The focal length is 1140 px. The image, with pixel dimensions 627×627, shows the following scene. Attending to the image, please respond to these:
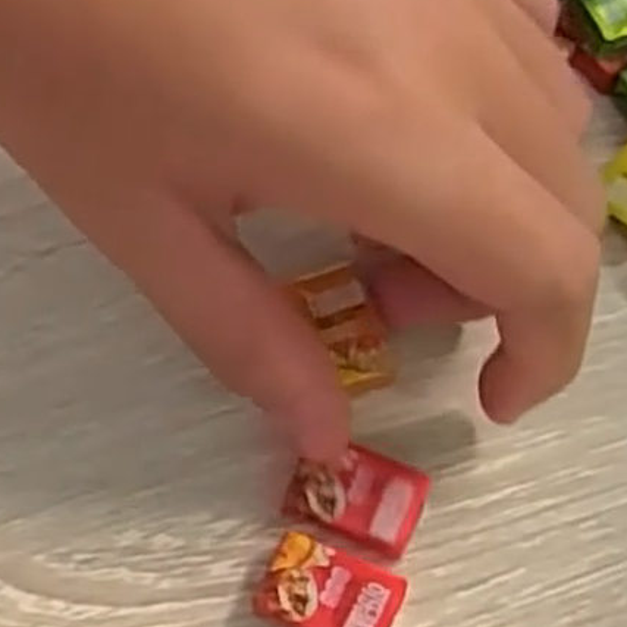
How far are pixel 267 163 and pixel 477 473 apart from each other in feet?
0.278

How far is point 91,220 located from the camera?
198 millimetres

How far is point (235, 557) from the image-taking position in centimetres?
22.1

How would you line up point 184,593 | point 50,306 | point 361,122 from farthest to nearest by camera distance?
1. point 50,306
2. point 184,593
3. point 361,122

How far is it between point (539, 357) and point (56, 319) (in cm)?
10.3

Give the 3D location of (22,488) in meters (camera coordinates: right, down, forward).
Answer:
(-0.058, 0.035, 0.228)

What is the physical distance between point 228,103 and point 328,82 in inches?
0.61

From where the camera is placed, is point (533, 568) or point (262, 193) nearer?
point (262, 193)

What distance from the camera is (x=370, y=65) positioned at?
0.175 meters

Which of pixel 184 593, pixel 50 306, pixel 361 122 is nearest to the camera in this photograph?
pixel 361 122

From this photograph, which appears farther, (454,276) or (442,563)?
(442,563)

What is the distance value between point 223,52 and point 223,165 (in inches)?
0.70

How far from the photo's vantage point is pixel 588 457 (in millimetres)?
230

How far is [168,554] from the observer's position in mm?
221

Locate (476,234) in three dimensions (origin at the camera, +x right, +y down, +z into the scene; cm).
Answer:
(2.6, -1.2, 17.9)

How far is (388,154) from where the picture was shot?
0.175 metres

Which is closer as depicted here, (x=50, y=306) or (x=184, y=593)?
(x=184, y=593)

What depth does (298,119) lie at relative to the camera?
17.4 centimetres

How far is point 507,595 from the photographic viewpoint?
21.7 centimetres

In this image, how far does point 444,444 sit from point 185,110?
0.092 meters

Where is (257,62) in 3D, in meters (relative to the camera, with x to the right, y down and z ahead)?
(-0.008, -0.037, 0.173)

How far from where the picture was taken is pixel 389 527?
21.5 centimetres
